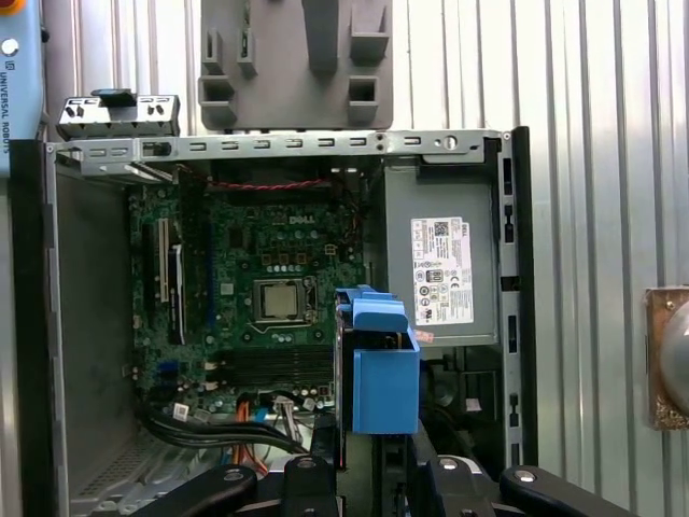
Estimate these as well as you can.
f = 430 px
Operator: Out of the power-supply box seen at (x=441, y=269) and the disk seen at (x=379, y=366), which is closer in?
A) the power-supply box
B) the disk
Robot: B) the disk
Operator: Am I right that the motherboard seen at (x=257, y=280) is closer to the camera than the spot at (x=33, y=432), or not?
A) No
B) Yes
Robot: A) No
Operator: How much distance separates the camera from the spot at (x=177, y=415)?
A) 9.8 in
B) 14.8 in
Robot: B) 14.8 in
